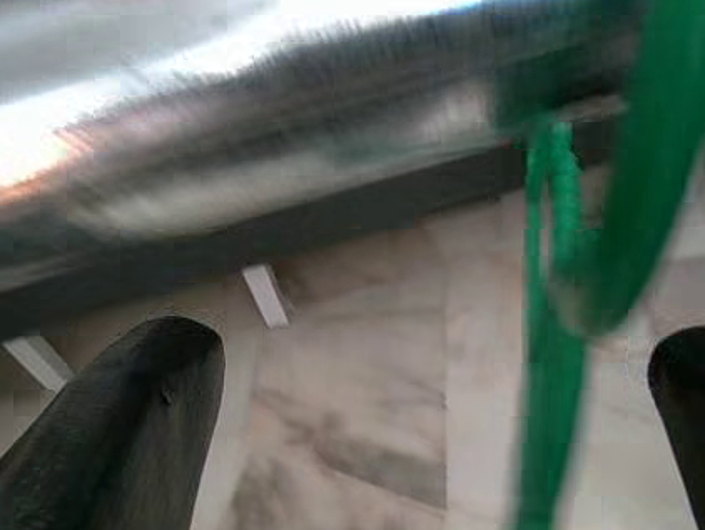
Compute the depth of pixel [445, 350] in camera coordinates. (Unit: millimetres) 1032 mm.
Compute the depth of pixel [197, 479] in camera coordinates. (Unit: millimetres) 95 mm.
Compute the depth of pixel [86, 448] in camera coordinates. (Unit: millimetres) 64 mm.
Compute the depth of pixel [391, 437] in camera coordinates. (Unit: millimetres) 945 mm.
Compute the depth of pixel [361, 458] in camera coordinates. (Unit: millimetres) 931 mm.
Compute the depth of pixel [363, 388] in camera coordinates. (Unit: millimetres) 1013 mm.
